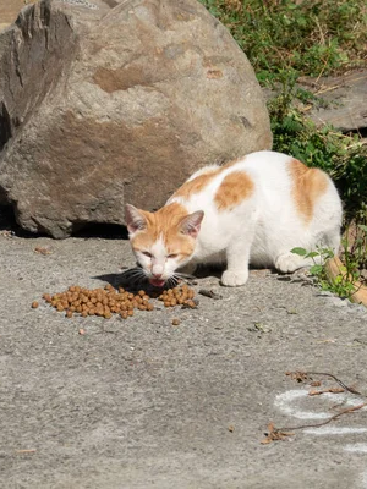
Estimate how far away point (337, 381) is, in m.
4.904
